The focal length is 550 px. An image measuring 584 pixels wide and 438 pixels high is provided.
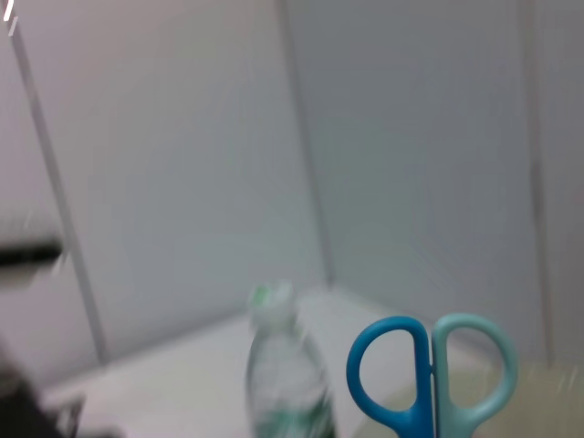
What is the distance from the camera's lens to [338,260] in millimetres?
841

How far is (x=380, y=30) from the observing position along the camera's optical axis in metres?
0.614

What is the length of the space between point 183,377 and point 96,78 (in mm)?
398

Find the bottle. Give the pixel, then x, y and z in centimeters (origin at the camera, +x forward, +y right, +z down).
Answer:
(287, 374), at (37.3, -0.7, 10.4)

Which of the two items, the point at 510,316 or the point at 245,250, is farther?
the point at 245,250

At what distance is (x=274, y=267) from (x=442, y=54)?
0.431 m

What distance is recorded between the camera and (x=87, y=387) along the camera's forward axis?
0.729m

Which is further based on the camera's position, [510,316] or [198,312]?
[198,312]

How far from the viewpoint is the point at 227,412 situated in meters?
0.602

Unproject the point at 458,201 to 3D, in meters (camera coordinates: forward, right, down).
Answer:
(0.578, 0.167, -0.020)

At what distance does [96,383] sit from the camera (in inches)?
28.99

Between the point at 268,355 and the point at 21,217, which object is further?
the point at 21,217

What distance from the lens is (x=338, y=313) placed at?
79.6cm

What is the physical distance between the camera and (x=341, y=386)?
0.605m

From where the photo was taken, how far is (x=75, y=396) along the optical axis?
28.01 inches

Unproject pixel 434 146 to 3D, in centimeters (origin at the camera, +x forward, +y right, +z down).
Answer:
(58.7, 14.5, -7.9)

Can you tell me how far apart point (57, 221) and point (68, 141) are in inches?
4.09

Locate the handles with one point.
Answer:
(433, 374)

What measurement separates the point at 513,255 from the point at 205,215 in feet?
1.428
